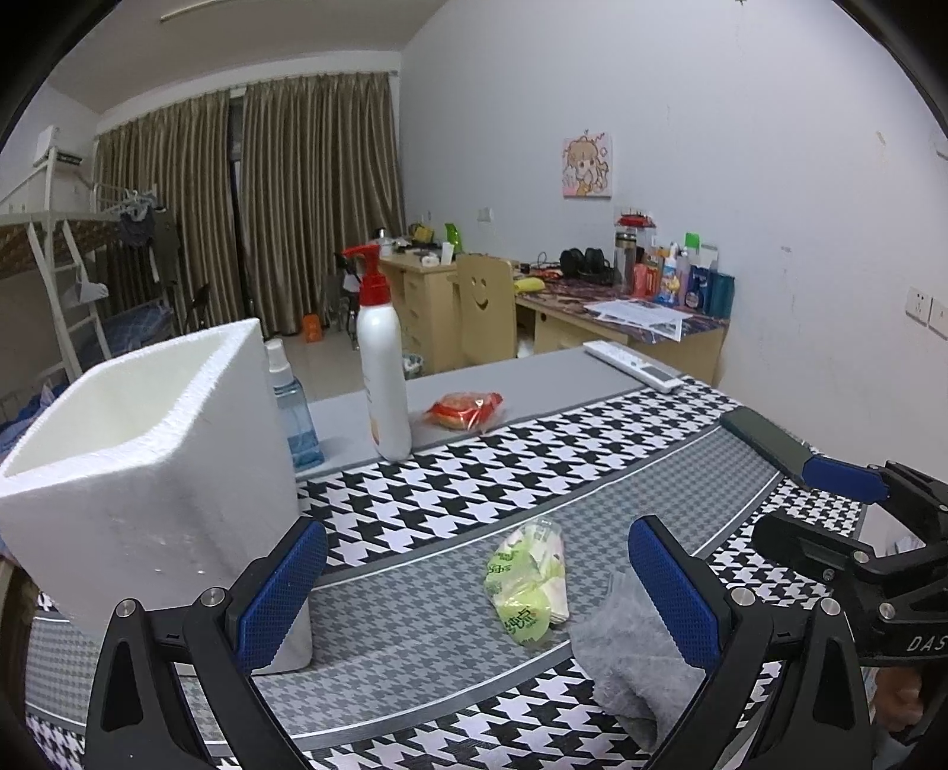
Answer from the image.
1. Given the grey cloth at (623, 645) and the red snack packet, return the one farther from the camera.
The red snack packet is the more distant one.
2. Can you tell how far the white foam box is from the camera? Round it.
Its depth is about 10 cm.
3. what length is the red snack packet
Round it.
Probably 7 cm.
